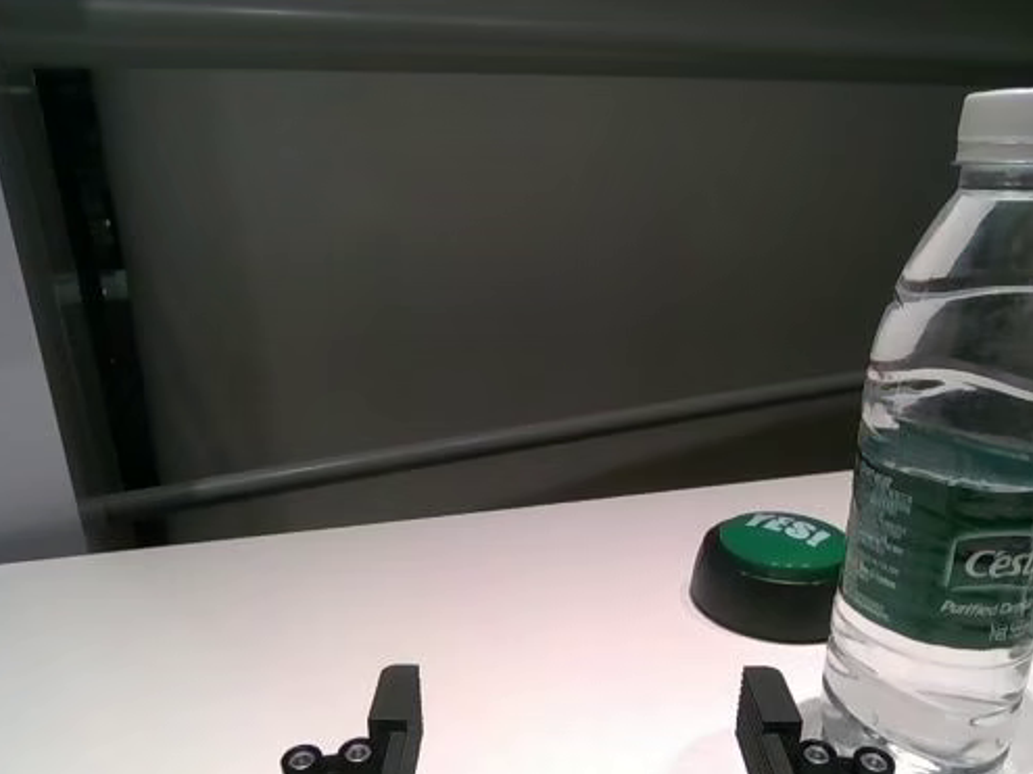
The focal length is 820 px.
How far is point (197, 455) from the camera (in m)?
0.942
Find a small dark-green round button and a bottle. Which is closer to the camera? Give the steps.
Small dark-green round button: pixel (769, 564), depth ≈ 38.3 cm
Bottle: pixel (988, 345), depth ≈ 22.4 cm
Comparison: 22.4 < 38.3
Closer: bottle
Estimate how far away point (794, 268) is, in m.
1.141
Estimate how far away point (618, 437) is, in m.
1.111
